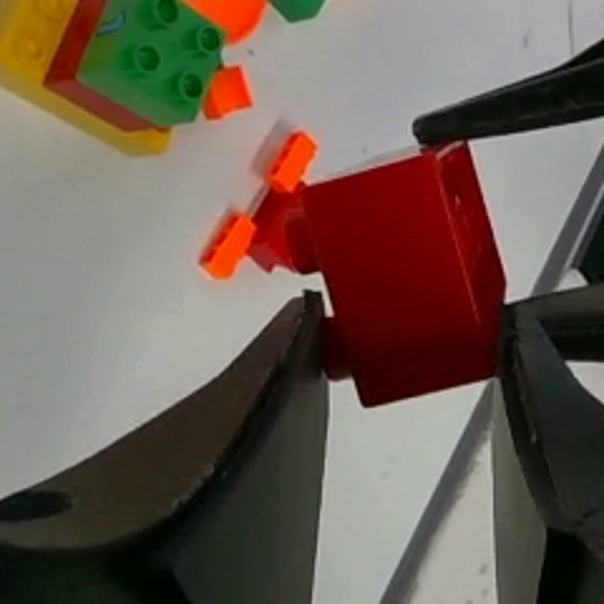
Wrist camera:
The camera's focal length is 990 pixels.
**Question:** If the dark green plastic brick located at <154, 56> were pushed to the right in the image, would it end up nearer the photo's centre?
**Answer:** yes

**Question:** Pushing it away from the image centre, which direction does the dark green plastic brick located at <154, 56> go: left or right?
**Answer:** left

